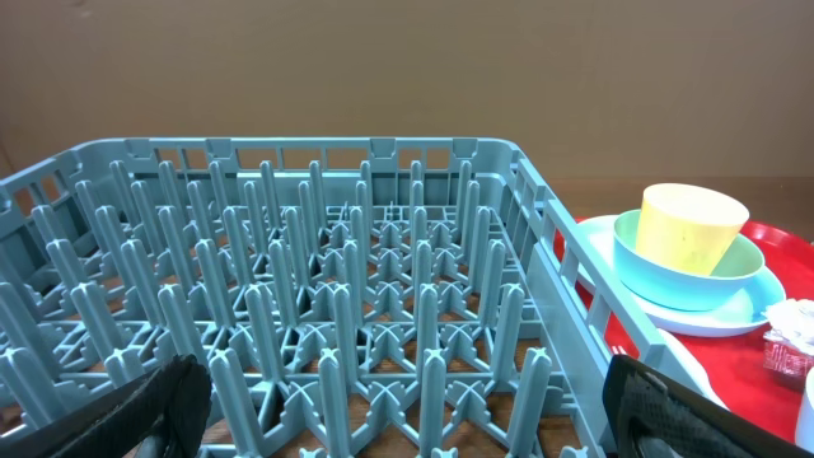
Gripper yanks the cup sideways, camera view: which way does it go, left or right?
left
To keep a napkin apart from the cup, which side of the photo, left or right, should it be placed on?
left
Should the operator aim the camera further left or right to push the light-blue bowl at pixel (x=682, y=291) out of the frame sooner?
left
